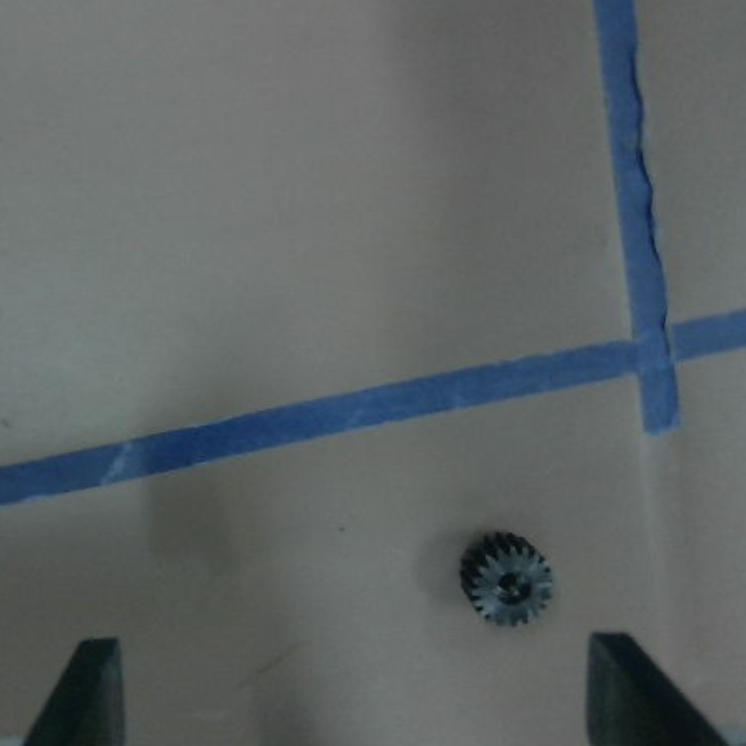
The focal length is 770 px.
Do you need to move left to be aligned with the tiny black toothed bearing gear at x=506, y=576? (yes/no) No.
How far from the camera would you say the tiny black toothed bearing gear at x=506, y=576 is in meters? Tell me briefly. It's about 0.199 meters away.
